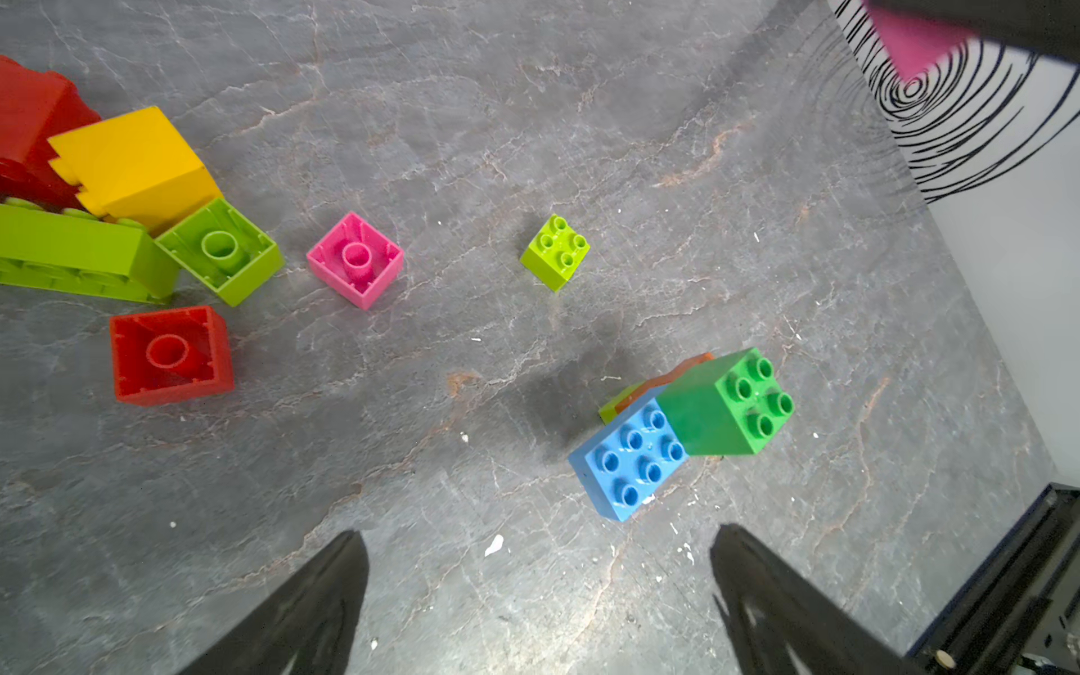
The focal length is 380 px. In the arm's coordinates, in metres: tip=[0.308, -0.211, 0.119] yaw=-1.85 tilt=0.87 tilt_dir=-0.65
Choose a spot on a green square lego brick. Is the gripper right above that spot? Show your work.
Green square lego brick: pixel (219, 247)
Going straight down, the gripper lands at: (448, 513)
Error right in the image ≈ -0.115 m
Error up in the image ≈ 0.111 m
Image right, in the arm's axes = (cos(yaw), sin(yaw)) = (cos(-1.85), sin(-1.85)) = (-0.276, -0.961)
Image up, in the arm's axes = (-sin(yaw), cos(yaw)) = (0.961, -0.276)
Move = error right * image right + error up * image up = -0.115 * (-0.276, -0.961) + 0.111 * (0.961, -0.276) = (0.138, 0.080) m
New position = tip + move = (0.308, -0.211) + (0.138, 0.080) = (0.446, -0.131) m
Distance to move = sqrt(0.138^2 + 0.080^2) = 0.160 m
Lined up (within 0.02 m)? 0.160 >= 0.02, so no
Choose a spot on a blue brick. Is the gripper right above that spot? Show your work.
Blue brick: pixel (624, 462)
Going straight down, the gripper lands at: (448, 513)
Error right in the image ≈ 0.066 m
Error up in the image ≈ 0.022 m
Image right, in the arm's axes = (cos(yaw), sin(yaw)) = (cos(-1.85), sin(-1.85)) = (-0.276, -0.961)
Image up, in the arm's axes = (-sin(yaw), cos(yaw)) = (0.961, -0.276)
Move = error right * image right + error up * image up = 0.066 * (-0.276, -0.961) + 0.022 * (0.961, -0.276) = (0.003, -0.069) m
New position = tip + move = (0.308, -0.211) + (0.003, -0.069) = (0.311, -0.280) m
Distance to move = sqrt(0.003^2 + (-0.069)^2) = 0.069 m
Lined up (within 0.02 m)? 0.069 >= 0.02, so no
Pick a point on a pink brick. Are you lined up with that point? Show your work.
Pink brick: pixel (358, 261)
Going straight down, the gripper lands at: (448, 513)
Error right in the image ≈ -0.057 m
Error up in the image ≈ 0.117 m
Image right, in the arm's axes = (cos(yaw), sin(yaw)) = (cos(-1.85), sin(-1.85)) = (-0.276, -0.961)
Image up, in the arm's axes = (-sin(yaw), cos(yaw)) = (0.961, -0.276)
Move = error right * image right + error up * image up = -0.057 * (-0.276, -0.961) + 0.117 * (0.961, -0.276) = (0.128, 0.022) m
New position = tip + move = (0.308, -0.211) + (0.128, 0.022) = (0.436, -0.189) m
Distance to move = sqrt(0.128^2 + 0.022^2) = 0.130 m
Lined up (within 0.02 m)? 0.130 >= 0.02, so no
